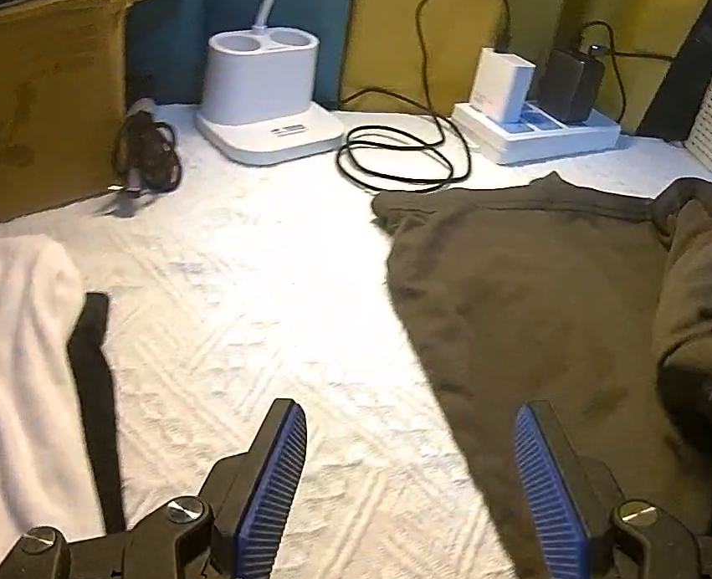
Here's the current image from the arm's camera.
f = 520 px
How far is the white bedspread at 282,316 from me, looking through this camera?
25.6 cm
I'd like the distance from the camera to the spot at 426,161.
40.1 cm
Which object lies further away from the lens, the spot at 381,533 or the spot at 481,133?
the spot at 481,133
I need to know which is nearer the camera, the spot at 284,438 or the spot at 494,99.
the spot at 284,438
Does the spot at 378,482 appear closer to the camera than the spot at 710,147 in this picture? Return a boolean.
true
